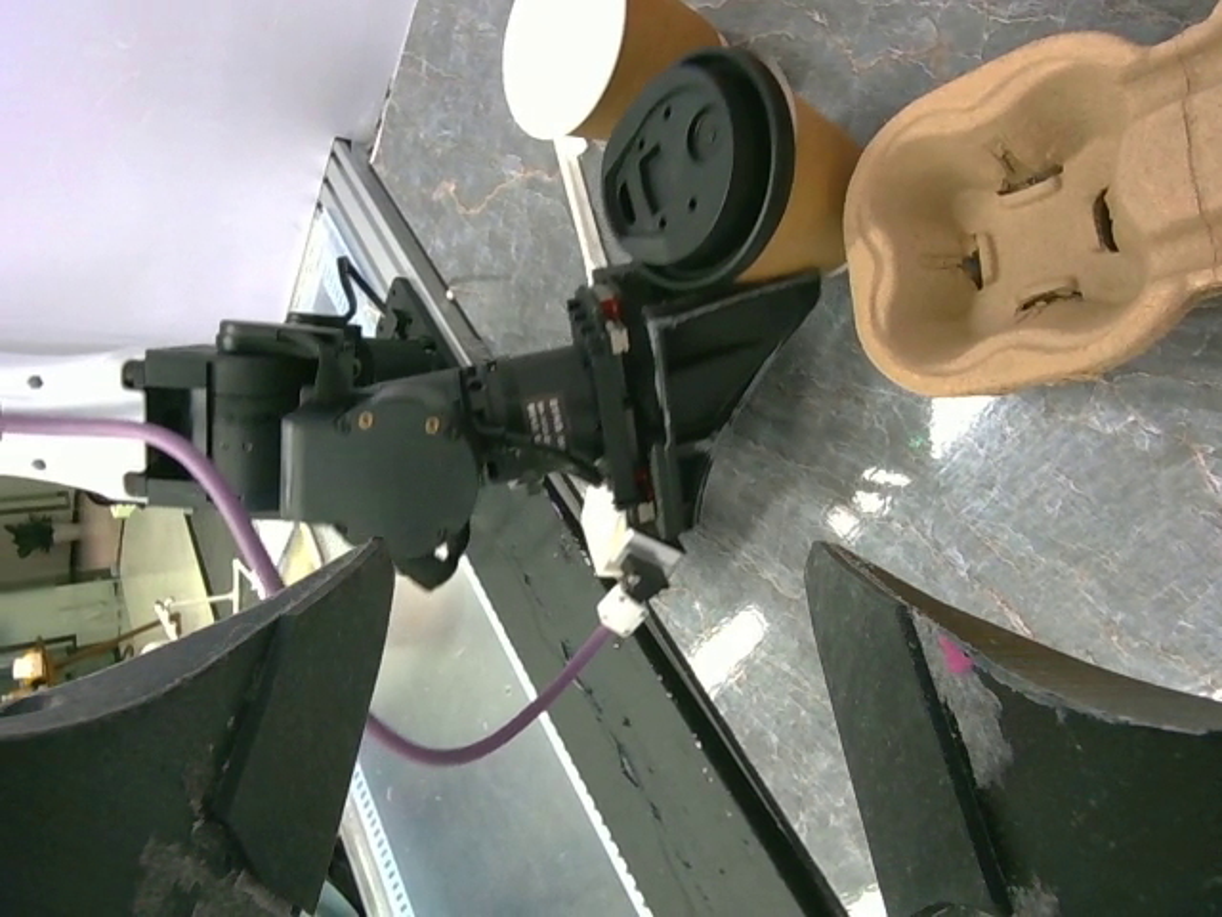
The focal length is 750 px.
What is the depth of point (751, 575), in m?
0.393
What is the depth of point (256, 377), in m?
0.296
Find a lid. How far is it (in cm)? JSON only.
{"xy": [697, 163], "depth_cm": 26.3}
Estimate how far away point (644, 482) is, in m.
0.337
